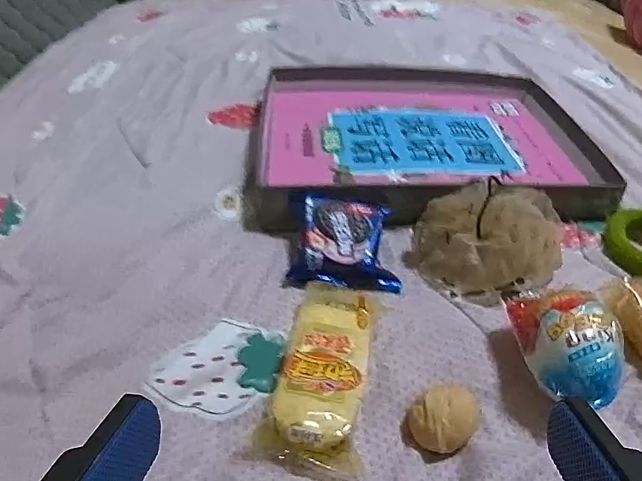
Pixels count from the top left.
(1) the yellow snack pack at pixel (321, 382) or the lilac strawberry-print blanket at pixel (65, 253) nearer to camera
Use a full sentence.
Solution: Of the yellow snack pack at pixel (321, 382) and the lilac strawberry-print blanket at pixel (65, 253), nearest the camera position is the yellow snack pack.
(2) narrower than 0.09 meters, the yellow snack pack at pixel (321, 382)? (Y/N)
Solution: Y
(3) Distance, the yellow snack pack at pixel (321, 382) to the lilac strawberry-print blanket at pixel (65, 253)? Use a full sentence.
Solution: Between the yellow snack pack at pixel (321, 382) and the lilac strawberry-print blanket at pixel (65, 253), the distance is 20.9 centimeters.
